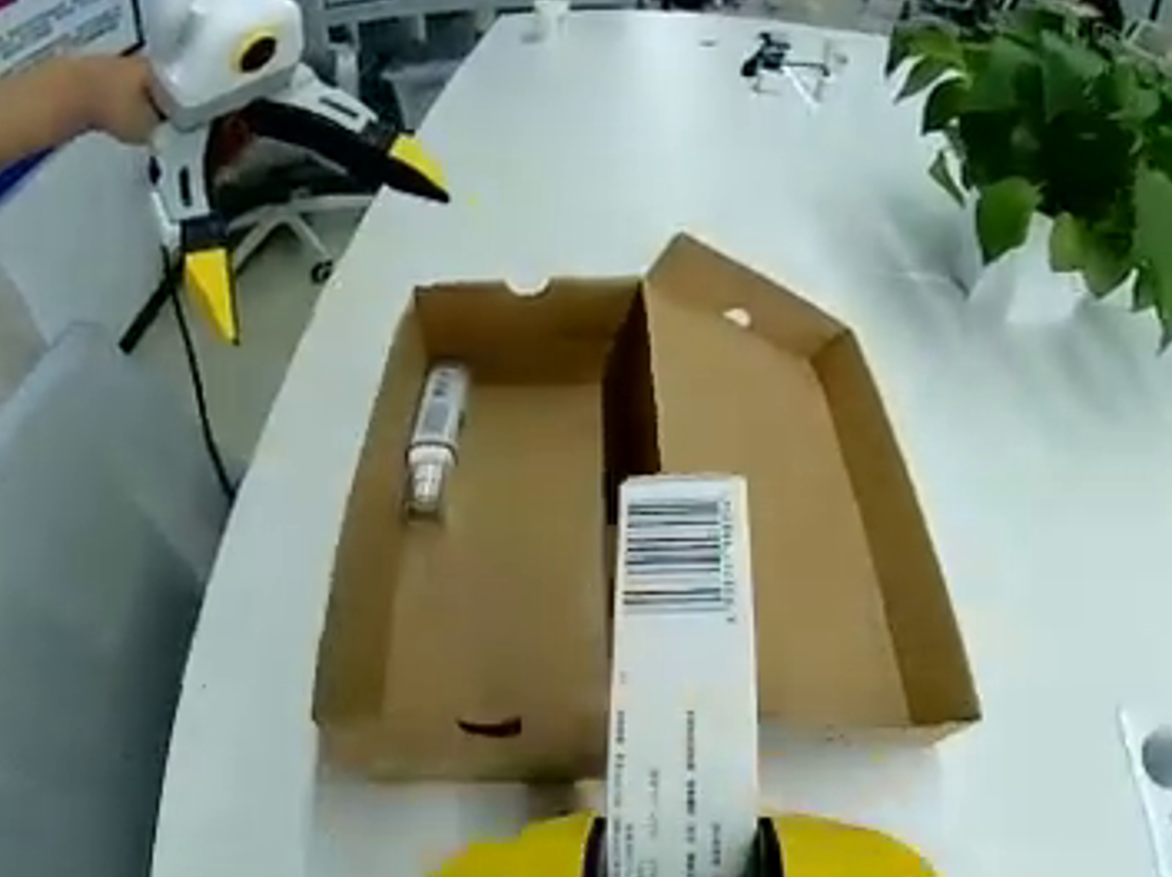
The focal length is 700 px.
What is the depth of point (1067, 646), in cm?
39.6
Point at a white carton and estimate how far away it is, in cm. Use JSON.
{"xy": [682, 725], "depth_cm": 12.5}
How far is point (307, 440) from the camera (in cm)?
44.6
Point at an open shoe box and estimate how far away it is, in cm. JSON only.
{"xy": [599, 509], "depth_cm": 42.8}
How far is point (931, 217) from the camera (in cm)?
73.3
